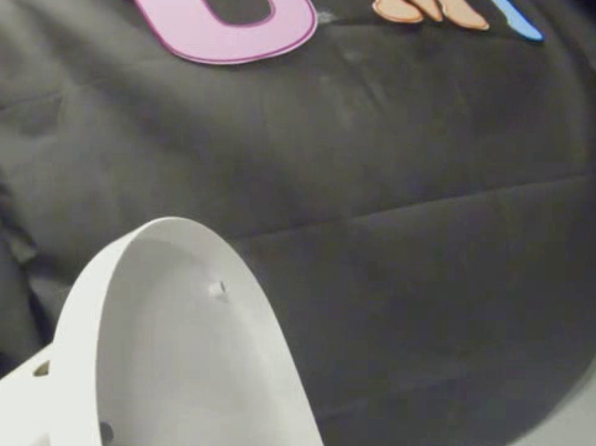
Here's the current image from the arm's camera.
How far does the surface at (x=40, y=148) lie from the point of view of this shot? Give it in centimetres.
53.9 centimetres.
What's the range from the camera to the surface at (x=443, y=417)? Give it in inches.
27.7 inches.
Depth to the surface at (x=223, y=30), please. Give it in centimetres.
58.2 centimetres.
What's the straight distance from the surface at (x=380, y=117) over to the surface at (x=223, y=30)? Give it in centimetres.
28.2 centimetres.
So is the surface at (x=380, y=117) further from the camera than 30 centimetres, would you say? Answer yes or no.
Yes.
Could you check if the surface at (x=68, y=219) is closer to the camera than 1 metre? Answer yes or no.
Yes.
